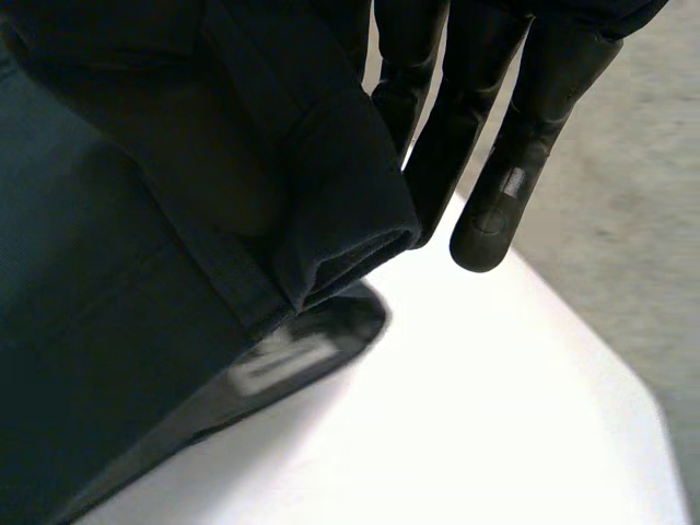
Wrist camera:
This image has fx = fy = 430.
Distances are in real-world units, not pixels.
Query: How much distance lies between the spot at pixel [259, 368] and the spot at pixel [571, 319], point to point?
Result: About 21.1 inches, straight-line.
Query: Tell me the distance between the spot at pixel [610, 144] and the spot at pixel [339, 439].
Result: My estimate is 22.0 inches.
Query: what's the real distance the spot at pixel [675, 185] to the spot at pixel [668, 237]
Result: Just about 2.8 inches.
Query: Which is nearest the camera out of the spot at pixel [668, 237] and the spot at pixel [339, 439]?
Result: Looks like the spot at pixel [339, 439].
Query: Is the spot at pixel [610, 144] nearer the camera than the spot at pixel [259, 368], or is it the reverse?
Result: Should be the spot at pixel [259, 368].
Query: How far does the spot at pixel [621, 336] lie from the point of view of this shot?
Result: The camera is 25.4 inches from the spot at pixel [621, 336].
